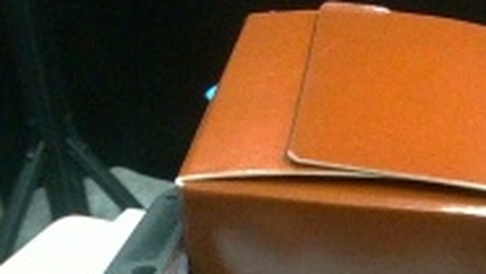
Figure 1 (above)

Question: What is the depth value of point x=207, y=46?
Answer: About 4.3 feet from the camera.

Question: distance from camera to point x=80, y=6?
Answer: About 4.6 feet from the camera.

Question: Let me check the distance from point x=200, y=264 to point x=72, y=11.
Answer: Straight line: 4.7 feet.

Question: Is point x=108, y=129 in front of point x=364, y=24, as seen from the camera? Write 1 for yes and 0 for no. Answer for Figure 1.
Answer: 0

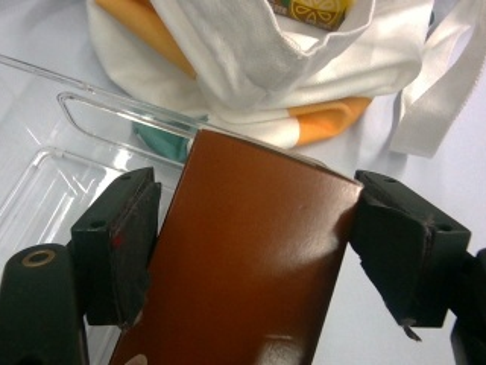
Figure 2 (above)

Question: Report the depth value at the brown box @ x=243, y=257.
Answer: Roughly 0.3 feet from the viewpoint.

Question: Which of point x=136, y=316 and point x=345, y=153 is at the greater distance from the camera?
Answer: Probably point x=345, y=153.

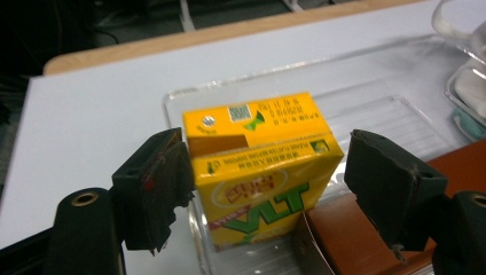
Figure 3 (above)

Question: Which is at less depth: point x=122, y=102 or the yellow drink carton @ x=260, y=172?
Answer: It's the yellow drink carton @ x=260, y=172.

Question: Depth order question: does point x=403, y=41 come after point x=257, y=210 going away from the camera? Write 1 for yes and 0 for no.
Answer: 1

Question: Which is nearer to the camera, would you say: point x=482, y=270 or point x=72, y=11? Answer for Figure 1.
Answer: The nearer one is point x=482, y=270.

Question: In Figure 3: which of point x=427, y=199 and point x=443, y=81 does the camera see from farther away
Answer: Point x=443, y=81 is the more distant one.

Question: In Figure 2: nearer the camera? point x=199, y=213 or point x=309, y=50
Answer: Point x=199, y=213, by the look of it.

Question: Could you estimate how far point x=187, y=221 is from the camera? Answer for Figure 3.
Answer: I'd estimate 0.7 feet.

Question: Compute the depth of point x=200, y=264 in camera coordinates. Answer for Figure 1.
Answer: Point x=200, y=264 sits about 0.3 feet away.

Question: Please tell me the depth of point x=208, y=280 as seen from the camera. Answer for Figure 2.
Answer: The depth is 0.3 feet.

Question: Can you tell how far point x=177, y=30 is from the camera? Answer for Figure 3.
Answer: Close to 5.2 feet.

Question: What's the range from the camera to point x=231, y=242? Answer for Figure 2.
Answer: Estimated at 0.3 feet.

